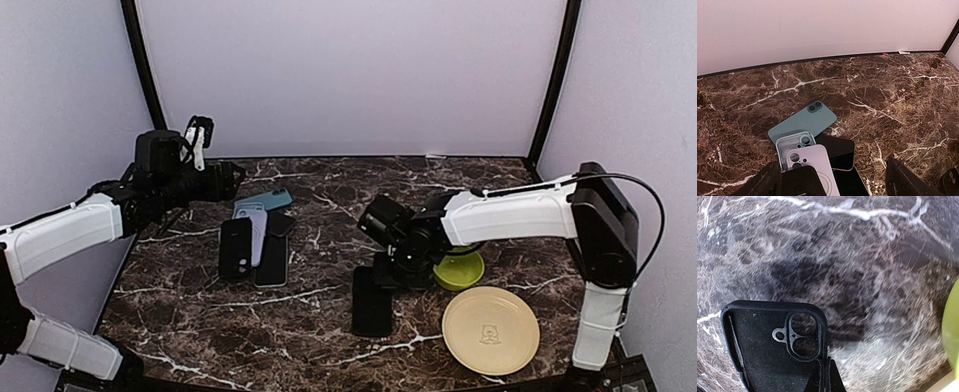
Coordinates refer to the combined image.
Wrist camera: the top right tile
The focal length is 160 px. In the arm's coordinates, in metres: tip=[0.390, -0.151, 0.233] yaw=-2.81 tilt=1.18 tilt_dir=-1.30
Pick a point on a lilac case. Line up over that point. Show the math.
Lilac case: at (820, 158)
Where the gripper would land: (817, 191)
Gap right in the image ≈ 0.003 m
Gap up in the image ≈ 0.062 m
Image right, in the arm's axes = (cos(yaw), sin(yaw)) = (cos(-2.81), sin(-2.81)) = (-0.946, -0.326)
Image up, in the arm's axes = (-sin(yaw), cos(yaw)) = (0.326, -0.946)
Move = gap right × image right + gap up × image up = 0.003 × (-0.946, -0.326) + 0.062 × (0.326, -0.946) = (0.017, -0.060) m
Target = tip + move = (0.390, -0.151) + (0.017, -0.060) = (0.407, -0.211) m
Length of the move = √(0.017² + (-0.060)²) = 0.062 m
Lined up to begin with (within 0.02 m)? 0.062 ≥ 0.02, so no
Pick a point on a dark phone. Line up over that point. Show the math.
Dark phone: at (836, 151)
Where the gripper would land: (817, 191)
Gap right in the image ≈ 0.038 m
Gap up in the image ≈ 0.085 m
Image right, in the arm's axes = (cos(yaw), sin(yaw)) = (cos(-2.81), sin(-2.81)) = (-0.946, -0.326)
Image up, in the arm's axes = (-sin(yaw), cos(yaw)) = (0.326, -0.946)
Move = gap right × image right + gap up × image up = 0.038 × (-0.946, -0.326) + 0.085 × (0.326, -0.946) = (-0.008, -0.093) m
Target = tip + move = (0.390, -0.151) + (-0.008, -0.093) = (0.382, -0.244) m
Length of the move = √((-0.008)² + (-0.093)²) = 0.093 m
Lined up to begin with (within 0.02 m)? 0.093 ≥ 0.02, so no
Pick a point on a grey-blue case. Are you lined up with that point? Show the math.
Grey-blue case: at (793, 144)
Where the gripper would land: (817, 191)
Gap right in the image ≈ -0.048 m
Gap up in the image ≈ 0.092 m
Image right, in the arm's axes = (cos(yaw), sin(yaw)) = (cos(-2.81), sin(-2.81)) = (-0.946, -0.326)
Image up, in the arm's axes = (-sin(yaw), cos(yaw)) = (0.326, -0.946)
Move = gap right × image right + gap up × image up = -0.048 × (-0.946, -0.326) + 0.092 × (0.326, -0.946) = (0.075, -0.071) m
Target = tip + move = (0.390, -0.151) + (0.075, -0.071) = (0.465, -0.222) m
Length of the move = √(0.075² + (-0.071)²) = 0.103 m
Lined up (within 0.02 m)? 0.103 ≥ 0.02, so no
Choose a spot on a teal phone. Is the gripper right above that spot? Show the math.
Teal phone: at (803, 120)
Where the gripper would land: (817, 191)
Gap right in the image ≈ -0.033 m
Gap up in the image ≈ 0.150 m
Image right, in the arm's axes = (cos(yaw), sin(yaw)) = (cos(-2.81), sin(-2.81)) = (-0.946, -0.326)
Image up, in the arm's axes = (-sin(yaw), cos(yaw)) = (0.326, -0.946)
Move = gap right × image right + gap up × image up = -0.033 × (-0.946, -0.326) + 0.150 × (0.326, -0.946) = (0.080, -0.131) m
Target = tip + move = (0.390, -0.151) + (0.080, -0.131) = (0.470, -0.282) m
Length of the move = √(0.080² + (-0.131)²) = 0.153 m
Lined up (within 0.02 m)? 0.153 ≥ 0.02, so no
